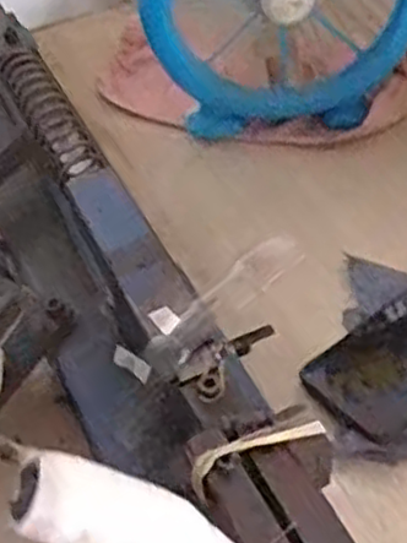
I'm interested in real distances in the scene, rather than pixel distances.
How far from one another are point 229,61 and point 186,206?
15.4 centimetres

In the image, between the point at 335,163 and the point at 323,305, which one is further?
the point at 335,163

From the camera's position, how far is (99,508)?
0.26m

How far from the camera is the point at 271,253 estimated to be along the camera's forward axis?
378 mm

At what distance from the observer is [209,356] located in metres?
0.39

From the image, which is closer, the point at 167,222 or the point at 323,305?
the point at 323,305

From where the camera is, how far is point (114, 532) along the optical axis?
0.26m

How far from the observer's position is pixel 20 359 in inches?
19.56

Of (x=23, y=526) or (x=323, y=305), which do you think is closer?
(x=23, y=526)

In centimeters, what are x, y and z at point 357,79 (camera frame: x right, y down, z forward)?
(13.1, -16.4, 70.3)

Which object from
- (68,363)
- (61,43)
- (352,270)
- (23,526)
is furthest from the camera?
(61,43)

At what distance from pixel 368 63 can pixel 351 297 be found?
8.67 inches

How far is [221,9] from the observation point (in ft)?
2.23

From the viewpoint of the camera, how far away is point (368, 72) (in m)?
0.69

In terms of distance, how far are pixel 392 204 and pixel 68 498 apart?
478 millimetres

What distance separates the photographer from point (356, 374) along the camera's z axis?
1.778ft

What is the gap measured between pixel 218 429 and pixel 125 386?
8.79 inches

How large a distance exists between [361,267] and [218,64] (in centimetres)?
23.8

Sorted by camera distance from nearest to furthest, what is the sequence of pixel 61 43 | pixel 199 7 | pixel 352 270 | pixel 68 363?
1. pixel 68 363
2. pixel 352 270
3. pixel 199 7
4. pixel 61 43

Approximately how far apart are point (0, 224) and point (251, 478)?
1.069 ft

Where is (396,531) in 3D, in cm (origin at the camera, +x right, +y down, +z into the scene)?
(10.6, 14.3, 48.8)

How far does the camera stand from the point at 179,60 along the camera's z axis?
70.2 cm

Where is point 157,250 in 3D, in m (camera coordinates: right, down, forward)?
(-0.023, -0.011, 0.421)
